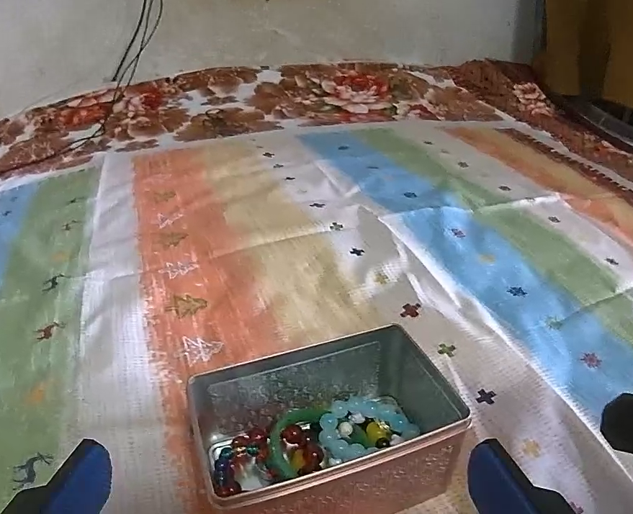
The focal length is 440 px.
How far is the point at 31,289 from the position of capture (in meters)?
0.422

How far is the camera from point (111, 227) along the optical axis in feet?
1.787

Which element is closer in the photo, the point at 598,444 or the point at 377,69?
the point at 598,444

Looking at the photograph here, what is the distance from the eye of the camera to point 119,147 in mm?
828

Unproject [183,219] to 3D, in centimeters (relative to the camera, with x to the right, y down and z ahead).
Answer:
(-17.2, -5.1, 55.8)

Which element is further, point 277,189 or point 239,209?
point 277,189

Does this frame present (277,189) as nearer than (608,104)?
Yes

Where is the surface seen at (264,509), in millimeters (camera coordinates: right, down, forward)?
(-23, 116, 179)

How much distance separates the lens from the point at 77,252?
0.493 m

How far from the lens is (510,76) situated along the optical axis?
117.3 cm

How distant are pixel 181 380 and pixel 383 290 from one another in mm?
209

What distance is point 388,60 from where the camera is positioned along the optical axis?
48.18 inches

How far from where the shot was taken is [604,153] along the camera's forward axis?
924 mm

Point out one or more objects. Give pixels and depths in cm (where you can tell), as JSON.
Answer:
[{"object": "striped cloth", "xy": [209, 251], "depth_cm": 49.2}, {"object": "open rectangular metal tin", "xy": [339, 496], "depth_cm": 19.5}, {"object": "green bangle", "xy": [292, 431]}, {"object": "floral blanket", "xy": [353, 89], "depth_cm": 107.2}]

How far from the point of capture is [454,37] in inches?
48.69

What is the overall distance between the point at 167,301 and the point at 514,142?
2.861 feet

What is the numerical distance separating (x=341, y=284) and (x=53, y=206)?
1.583 ft

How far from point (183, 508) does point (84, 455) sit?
0.573 feet
